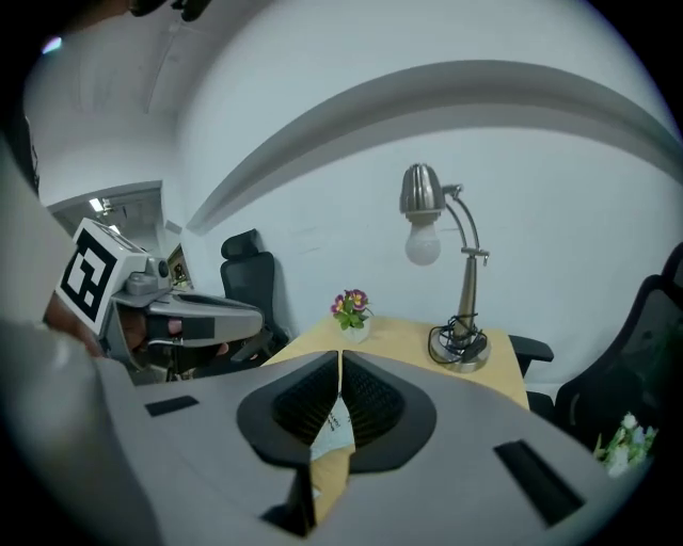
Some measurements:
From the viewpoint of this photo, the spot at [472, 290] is 11 in away.
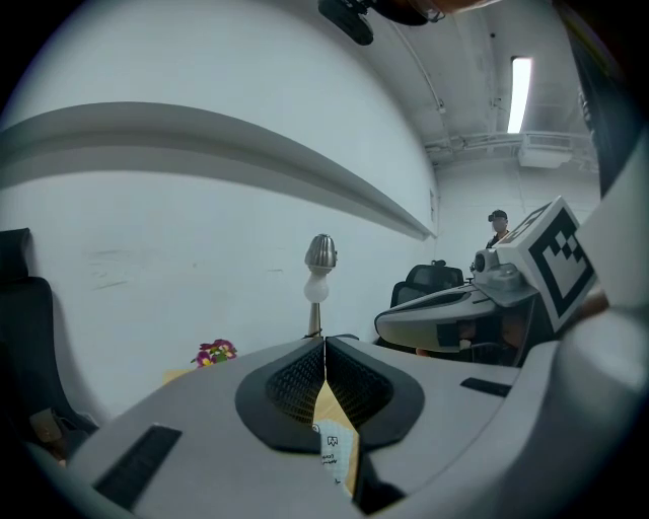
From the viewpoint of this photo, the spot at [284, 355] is 3 in away.
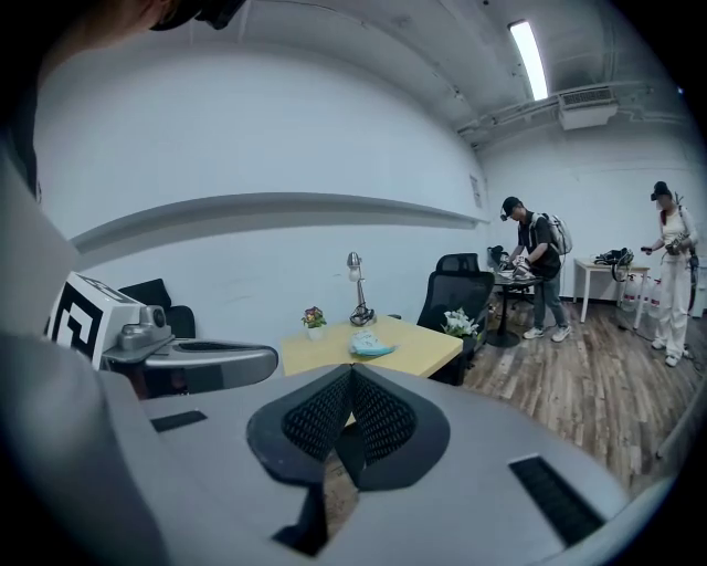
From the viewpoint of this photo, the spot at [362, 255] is 49 in away.
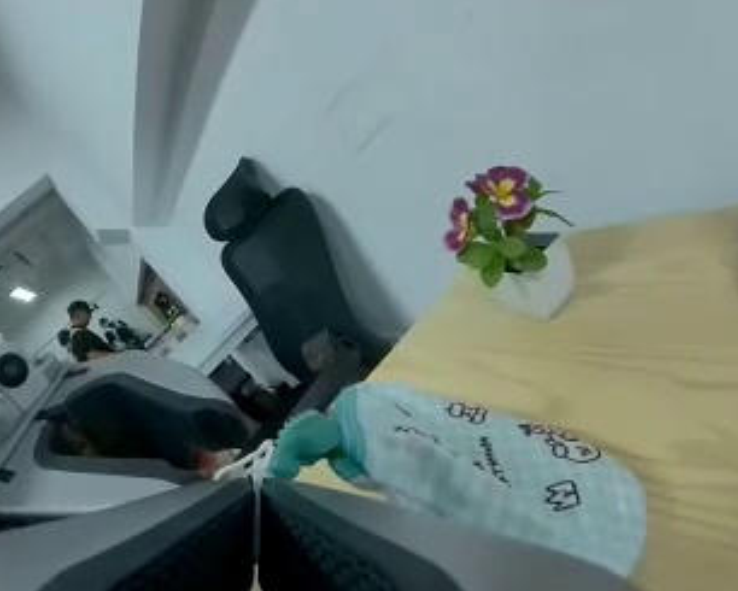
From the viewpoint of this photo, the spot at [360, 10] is 21 in away.
